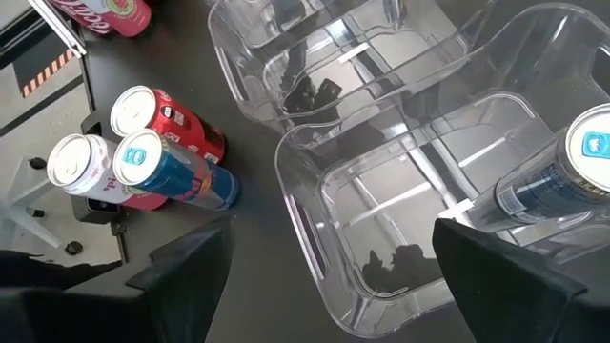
(1) Report the depth value at the spot at pixel (303, 17). In centimetres, please. A rough figure will do.
Solution: 42 cm from the camera.
(2) Report the depth value at the spot at pixel (187, 39). In centimetres, please. A rough figure will do.
Solution: 48 cm from the camera.
(3) Report the depth value at the spot at pixel (556, 259). In centimetres, please. A rough figure will do.
Solution: 27 cm from the camera.
(4) Report the depth value at the spot at pixel (554, 109). In centimetres, please. A rough figure will do.
Solution: 28 cm from the camera.
(5) Report the depth value at the spot at pixel (97, 87). In centimetres, please. A rough figure will do.
Solution: 52 cm from the camera.
(6) Report the depth value at the spot at pixel (381, 177). In centimetres, please. A rough figure will do.
Solution: 33 cm from the camera.
(7) Give me the depth of the spot at pixel (545, 44). In centimetres, please. A rough figure will do.
Solution: It's roughly 25 cm from the lens.
